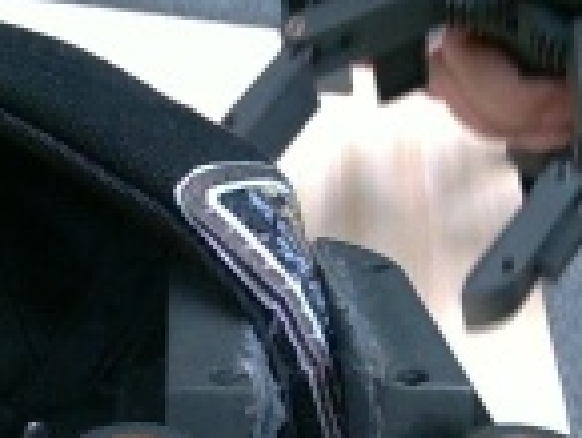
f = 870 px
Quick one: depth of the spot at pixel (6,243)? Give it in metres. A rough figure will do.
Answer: 0.17 metres
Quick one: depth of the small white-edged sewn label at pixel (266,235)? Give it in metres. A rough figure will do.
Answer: 0.09 metres
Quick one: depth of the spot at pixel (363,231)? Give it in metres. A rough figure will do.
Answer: 0.36 metres
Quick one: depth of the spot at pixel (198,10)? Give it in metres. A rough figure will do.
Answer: 1.38 metres
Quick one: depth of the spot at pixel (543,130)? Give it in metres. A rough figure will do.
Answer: 0.29 metres
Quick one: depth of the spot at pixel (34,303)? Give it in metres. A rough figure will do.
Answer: 0.17 metres
